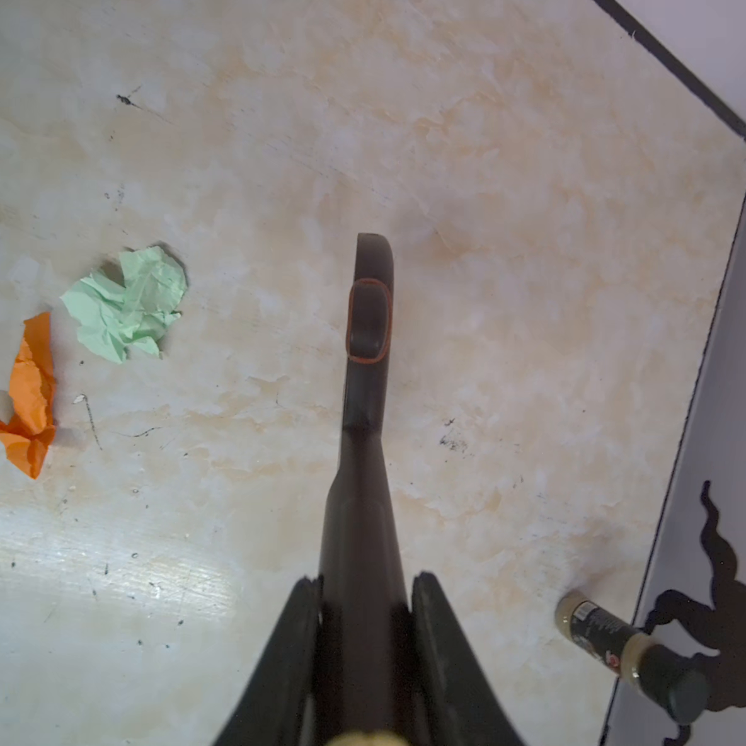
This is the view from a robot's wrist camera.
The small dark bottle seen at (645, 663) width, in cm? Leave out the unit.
4
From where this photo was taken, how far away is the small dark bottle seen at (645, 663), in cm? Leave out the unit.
31
